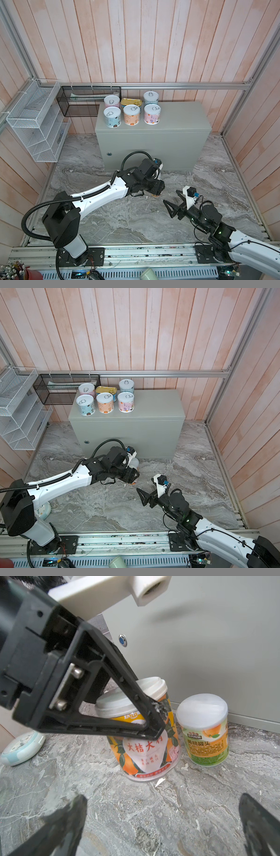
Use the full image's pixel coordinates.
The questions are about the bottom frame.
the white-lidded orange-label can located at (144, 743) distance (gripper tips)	4.2 cm
